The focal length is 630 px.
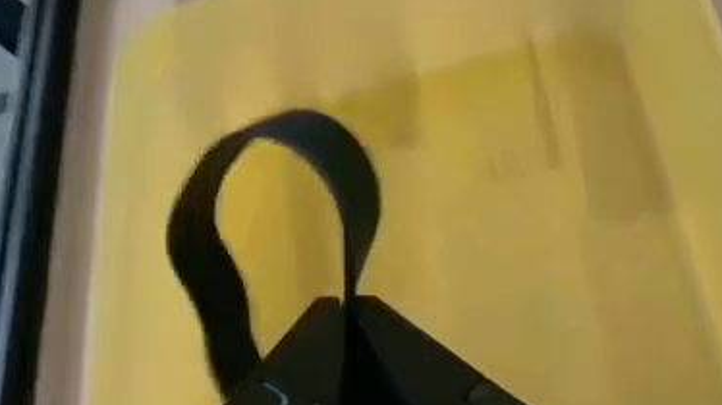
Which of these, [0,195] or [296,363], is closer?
[296,363]

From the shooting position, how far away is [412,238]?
0.749ft

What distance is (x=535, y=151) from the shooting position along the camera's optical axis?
0.748ft

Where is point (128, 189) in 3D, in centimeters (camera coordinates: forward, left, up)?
(25.4, 9.8, 0.5)

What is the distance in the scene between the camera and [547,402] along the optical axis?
0.193 meters

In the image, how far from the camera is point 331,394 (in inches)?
2.75

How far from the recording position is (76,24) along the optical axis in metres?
0.338

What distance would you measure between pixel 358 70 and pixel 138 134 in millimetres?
93

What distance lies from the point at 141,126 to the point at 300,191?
0.069m

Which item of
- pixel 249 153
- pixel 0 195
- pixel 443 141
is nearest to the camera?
pixel 443 141

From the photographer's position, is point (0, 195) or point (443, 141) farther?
point (0, 195)

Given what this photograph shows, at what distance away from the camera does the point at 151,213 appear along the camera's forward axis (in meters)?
0.262

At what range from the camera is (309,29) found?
0.780 feet

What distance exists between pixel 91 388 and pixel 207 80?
132 millimetres

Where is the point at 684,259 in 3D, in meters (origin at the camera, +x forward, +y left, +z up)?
(0.200, -0.098, -0.018)

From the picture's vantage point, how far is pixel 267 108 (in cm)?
27.1

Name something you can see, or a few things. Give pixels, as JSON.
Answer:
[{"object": "black rubber band", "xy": [352, 182]}]

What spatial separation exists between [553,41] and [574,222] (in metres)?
0.073
